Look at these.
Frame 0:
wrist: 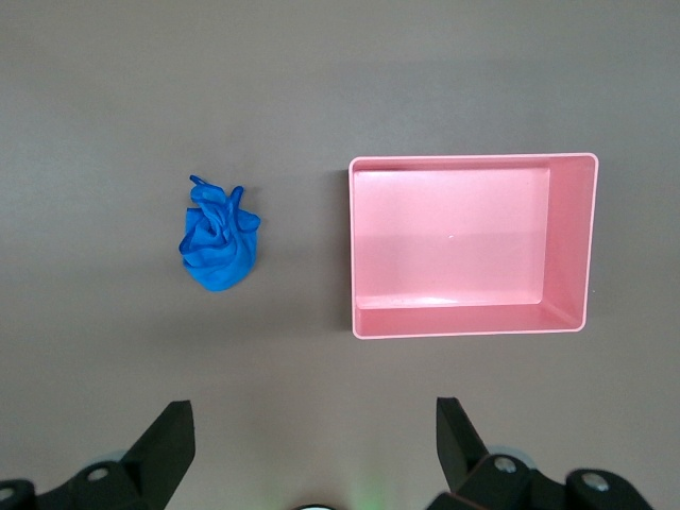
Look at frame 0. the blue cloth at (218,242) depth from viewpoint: 23.4 inches
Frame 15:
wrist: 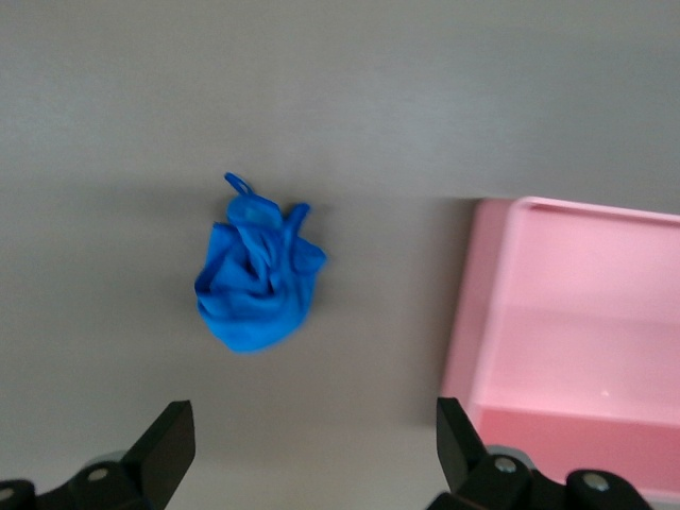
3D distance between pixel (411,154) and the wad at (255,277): 7.2 inches
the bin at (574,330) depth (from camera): 16.4 inches
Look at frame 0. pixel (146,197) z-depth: 24.3 inches
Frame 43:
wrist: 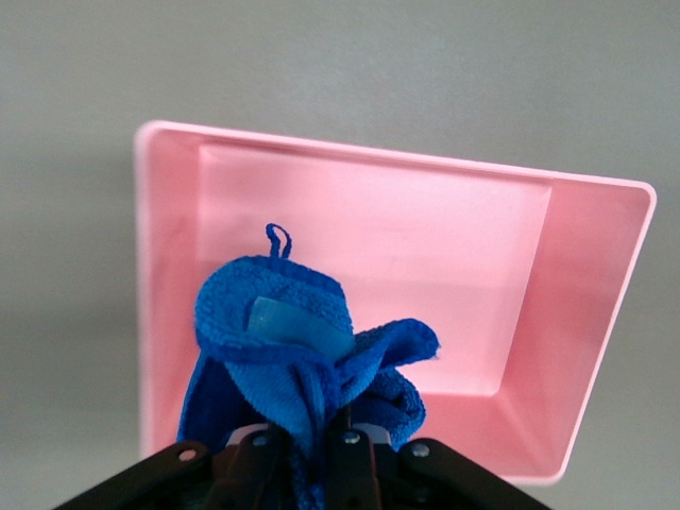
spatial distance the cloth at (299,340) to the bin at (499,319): 11.6 inches
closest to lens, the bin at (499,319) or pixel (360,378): Pixel (360,378)
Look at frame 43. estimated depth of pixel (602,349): 11.6 inches
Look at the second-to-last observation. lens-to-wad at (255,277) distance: 14.7 inches
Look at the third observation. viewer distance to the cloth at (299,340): 5.6 inches
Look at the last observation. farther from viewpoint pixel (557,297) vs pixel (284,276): Pixel (557,297)
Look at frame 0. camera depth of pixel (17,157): 23.7 inches
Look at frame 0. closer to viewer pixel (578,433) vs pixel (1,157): Pixel (1,157)
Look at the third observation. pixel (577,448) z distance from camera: 17.4 inches
